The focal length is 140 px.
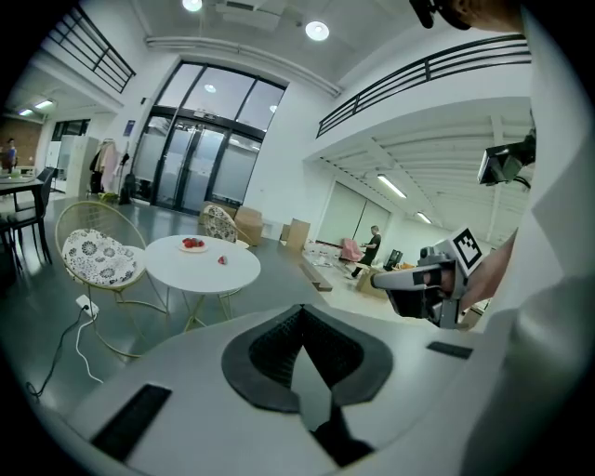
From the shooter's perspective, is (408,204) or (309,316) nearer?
(309,316)

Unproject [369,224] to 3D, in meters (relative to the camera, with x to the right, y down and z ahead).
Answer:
(2.846, -0.538, 5.346)

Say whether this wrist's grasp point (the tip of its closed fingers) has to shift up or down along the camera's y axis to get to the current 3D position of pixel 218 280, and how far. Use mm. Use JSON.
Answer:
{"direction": "down", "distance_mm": 89}

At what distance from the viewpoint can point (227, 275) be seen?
0.47 metres

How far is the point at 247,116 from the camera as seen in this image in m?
3.03

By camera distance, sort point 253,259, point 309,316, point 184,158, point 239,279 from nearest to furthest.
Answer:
point 309,316 < point 239,279 < point 253,259 < point 184,158

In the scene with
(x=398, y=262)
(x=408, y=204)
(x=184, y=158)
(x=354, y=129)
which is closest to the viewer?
(x=354, y=129)

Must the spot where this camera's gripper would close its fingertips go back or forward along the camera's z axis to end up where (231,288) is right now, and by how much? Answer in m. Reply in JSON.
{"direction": "forward", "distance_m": 0.299}

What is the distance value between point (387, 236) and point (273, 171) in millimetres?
5468

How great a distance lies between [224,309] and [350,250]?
14.695ft

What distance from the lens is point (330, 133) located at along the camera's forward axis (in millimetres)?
2576

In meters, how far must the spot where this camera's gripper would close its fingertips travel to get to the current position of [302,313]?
0.01

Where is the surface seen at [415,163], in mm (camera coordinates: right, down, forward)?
(2214, -1430, 2054)

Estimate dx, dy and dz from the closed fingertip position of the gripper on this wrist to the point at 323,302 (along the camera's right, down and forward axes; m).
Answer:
(0.308, 0.776, 1.580)

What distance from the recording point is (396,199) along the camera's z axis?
4.74 metres

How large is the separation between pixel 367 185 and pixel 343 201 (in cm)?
119.7

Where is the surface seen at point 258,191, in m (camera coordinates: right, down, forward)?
(-1.057, -1.204, 3.519)

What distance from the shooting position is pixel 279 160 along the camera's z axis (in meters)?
3.47

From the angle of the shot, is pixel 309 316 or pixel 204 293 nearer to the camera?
pixel 309 316

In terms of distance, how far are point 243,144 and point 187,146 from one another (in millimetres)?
1531

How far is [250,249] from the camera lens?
2.64 meters

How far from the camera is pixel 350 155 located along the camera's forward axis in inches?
116.68

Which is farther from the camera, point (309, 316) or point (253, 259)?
point (253, 259)

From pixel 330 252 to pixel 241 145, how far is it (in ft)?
14.02

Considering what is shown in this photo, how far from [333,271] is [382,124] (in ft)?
11.28

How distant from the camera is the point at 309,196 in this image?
13.285 ft

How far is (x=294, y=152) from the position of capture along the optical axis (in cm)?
352.7
